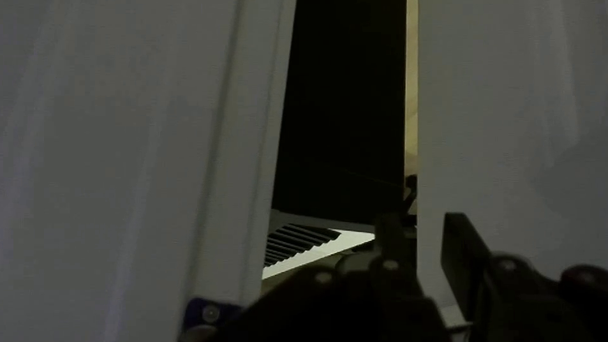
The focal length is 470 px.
Prompt: How much distance lies between the surface at 92,136 and the surface at 493,279, point to point? Roughly is fine. Don't use digits.
Response: nine inches

Prompt: Is the surface at 346,178 out past 54 inches from the camera?
Response: no

Prompt: At what distance from the camera does the surface at 92,136 appear? Roughly is fine. Don't use digits.
Response: ten inches

Prompt: Let me know the depth of the surface at 304,279. Roughly is fine. Don't use digits.
Response: five inches

Prompt: The surface at 160,43 is how far from the surface at 44,92? Roughly is fine. Don't use digits.
Response: three inches

Prompt: Between the surface at 493,279 and the surface at 160,43, which is at greater depth?
Response: the surface at 160,43

Prompt: Any idea how far the surface at 346,178 is from the surface at 304,279? Roughly is fine. Don't use digits.
Response: twenty-two inches

